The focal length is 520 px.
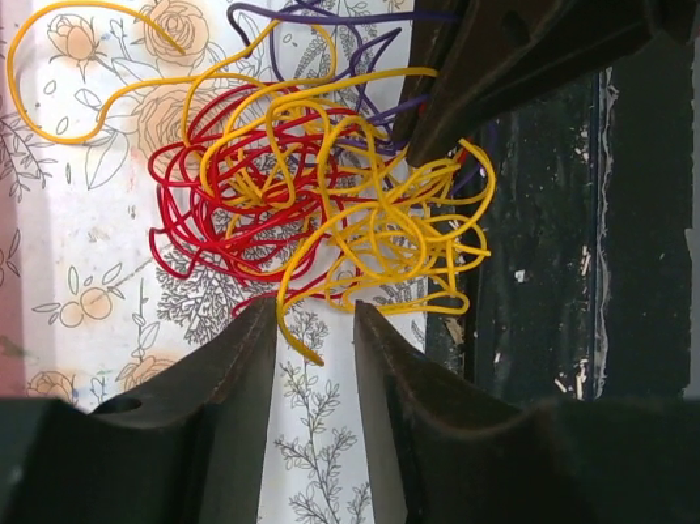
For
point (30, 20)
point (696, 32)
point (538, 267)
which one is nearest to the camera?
point (696, 32)

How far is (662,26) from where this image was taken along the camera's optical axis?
0.135 meters

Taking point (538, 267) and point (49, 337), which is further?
point (538, 267)

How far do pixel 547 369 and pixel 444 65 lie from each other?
169 mm

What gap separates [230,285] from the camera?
0.691 ft

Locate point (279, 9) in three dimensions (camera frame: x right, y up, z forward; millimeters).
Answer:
(-30, 107, 214)

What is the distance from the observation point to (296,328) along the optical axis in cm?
21.8

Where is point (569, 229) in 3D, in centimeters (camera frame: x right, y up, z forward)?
(10.7, 1.6, 25.5)

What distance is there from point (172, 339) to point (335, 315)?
0.069 metres

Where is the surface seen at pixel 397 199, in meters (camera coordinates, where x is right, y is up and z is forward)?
(0.019, 0.025, 0.206)

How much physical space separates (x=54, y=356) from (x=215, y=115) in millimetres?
115

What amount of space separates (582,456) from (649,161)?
10.78 inches

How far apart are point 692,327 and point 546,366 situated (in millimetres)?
84

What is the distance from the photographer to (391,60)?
0.227 meters

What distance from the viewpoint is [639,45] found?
0.143 metres

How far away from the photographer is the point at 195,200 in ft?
0.667

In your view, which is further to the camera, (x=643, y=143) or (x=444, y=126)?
(x=643, y=143)

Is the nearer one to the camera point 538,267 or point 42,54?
point 42,54

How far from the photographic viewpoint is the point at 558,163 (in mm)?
253

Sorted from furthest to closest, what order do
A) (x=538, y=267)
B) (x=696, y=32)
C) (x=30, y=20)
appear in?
(x=538, y=267) > (x=30, y=20) > (x=696, y=32)

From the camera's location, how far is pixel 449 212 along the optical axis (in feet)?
0.780

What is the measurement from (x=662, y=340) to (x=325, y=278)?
177 mm

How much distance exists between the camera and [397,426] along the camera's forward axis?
2.72 inches
